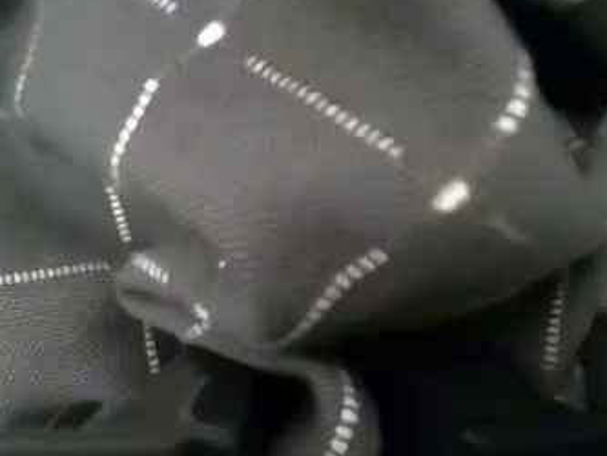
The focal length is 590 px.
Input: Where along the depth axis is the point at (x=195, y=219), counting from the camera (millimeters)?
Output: about 75 mm
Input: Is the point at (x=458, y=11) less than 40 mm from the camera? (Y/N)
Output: N
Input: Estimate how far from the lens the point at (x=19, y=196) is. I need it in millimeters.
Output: about 93 mm
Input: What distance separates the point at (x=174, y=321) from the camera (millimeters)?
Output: about 82 mm
